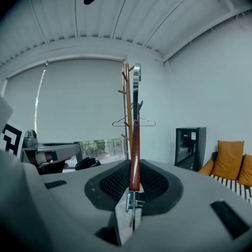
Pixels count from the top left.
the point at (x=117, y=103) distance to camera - 52.4in.
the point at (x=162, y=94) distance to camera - 52.9in.
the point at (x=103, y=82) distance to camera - 49.1in.
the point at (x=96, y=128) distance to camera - 49.0in.
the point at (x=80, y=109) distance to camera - 45.8in.
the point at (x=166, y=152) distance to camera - 54.9in.
